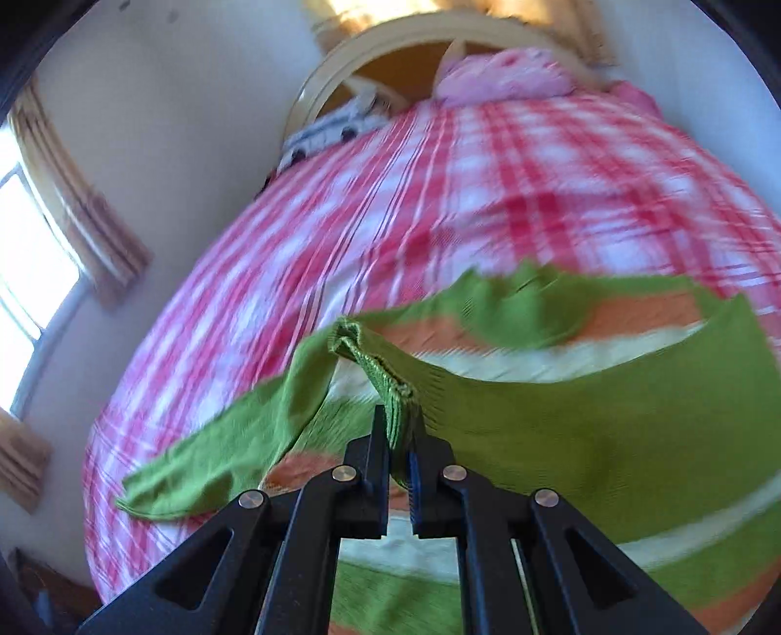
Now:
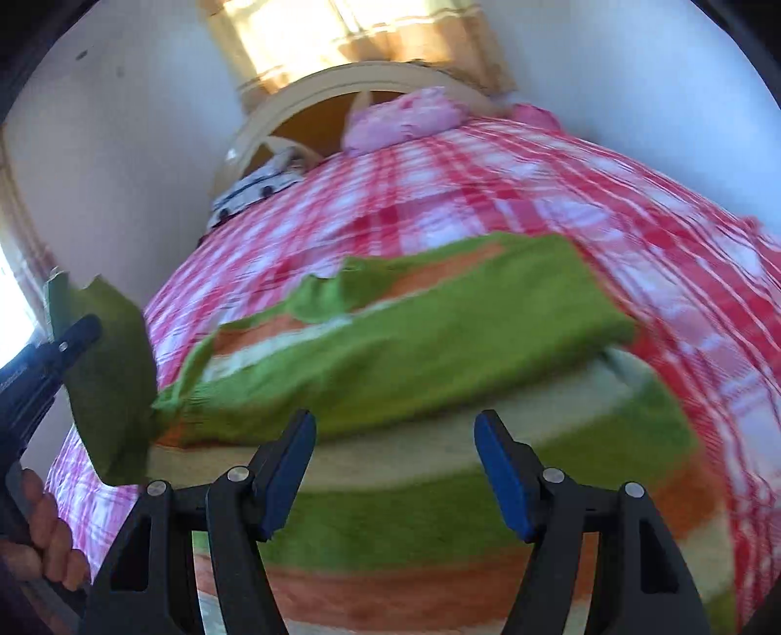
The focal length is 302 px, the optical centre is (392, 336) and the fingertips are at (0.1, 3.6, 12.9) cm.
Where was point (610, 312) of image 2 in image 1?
out of view
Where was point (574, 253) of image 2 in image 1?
[756, 329]
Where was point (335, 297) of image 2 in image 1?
[527, 320]
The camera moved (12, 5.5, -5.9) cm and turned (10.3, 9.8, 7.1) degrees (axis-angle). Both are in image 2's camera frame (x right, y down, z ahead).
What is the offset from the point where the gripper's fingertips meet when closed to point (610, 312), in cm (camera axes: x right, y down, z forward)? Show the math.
Match in image 1: out of view, so can't triangulate
Depth ≈ 15.4 cm
Right of the camera ≈ 13.8 cm
Down from the camera ≈ -1.5 cm
From the fingertips = (right, down, depth) - fingertips = (13.8, -1.5, 15.4) - (0.1, 3.6, 12.9) = (13.7, -5.1, 2.5) cm
Between the fingers? no
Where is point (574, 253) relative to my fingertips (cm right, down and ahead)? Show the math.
Match in image 1: (756, 329)
Lens distortion: too large to triangulate
Depth ≈ 21.4 cm
Right of the camera ≈ 15.4 cm
Down from the camera ≈ -7.0 cm
From the fingertips = (right, down, depth) - fingertips = (15.4, -7.0, 21.4) - (0.1, 3.6, 12.9) = (15.3, -10.6, 8.5) cm
Between the fingers? no
